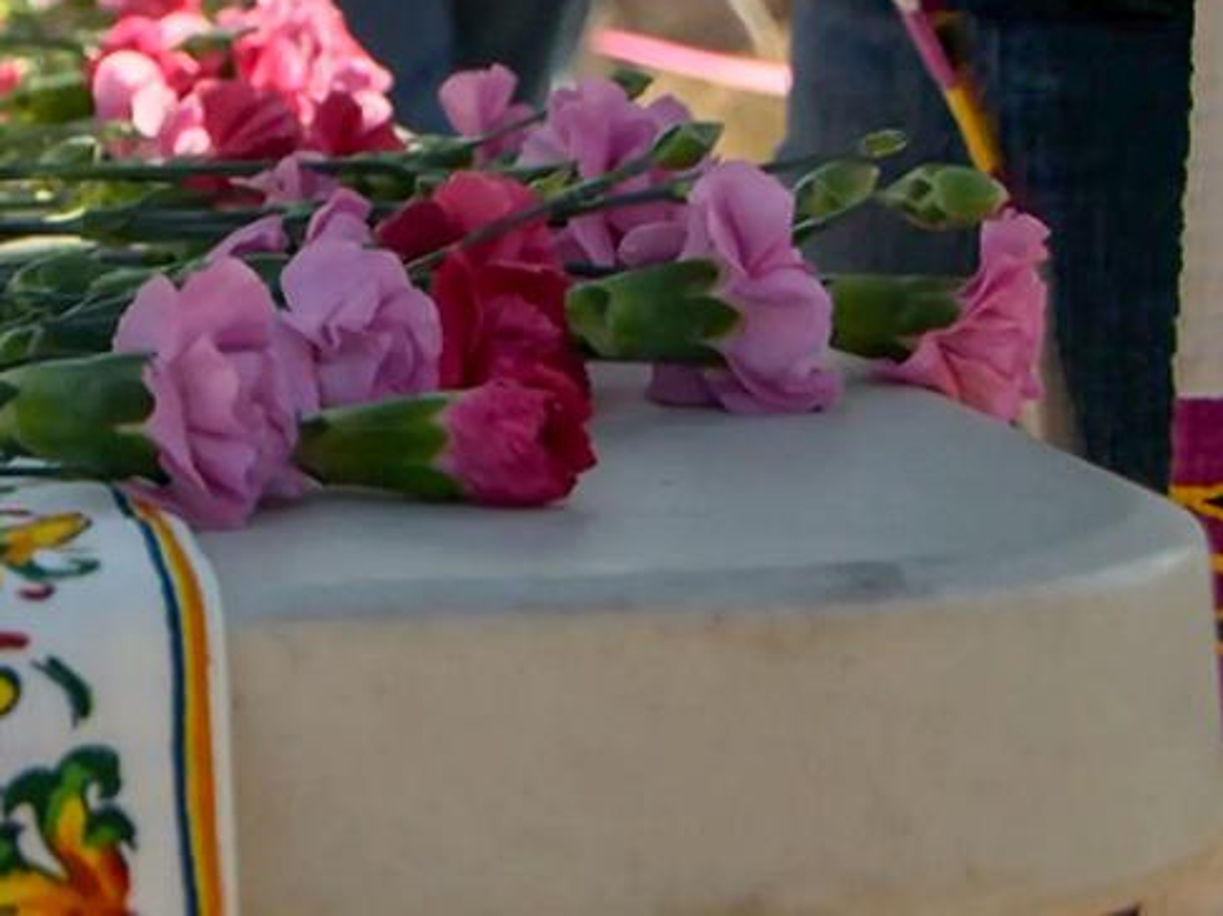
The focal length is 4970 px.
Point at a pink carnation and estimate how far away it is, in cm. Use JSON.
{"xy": [220, 391], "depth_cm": 117.6}
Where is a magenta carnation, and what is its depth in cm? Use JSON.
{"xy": [517, 444], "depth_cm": 118.1}
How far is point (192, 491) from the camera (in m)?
1.174
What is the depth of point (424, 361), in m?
1.217
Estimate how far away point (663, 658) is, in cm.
112.5
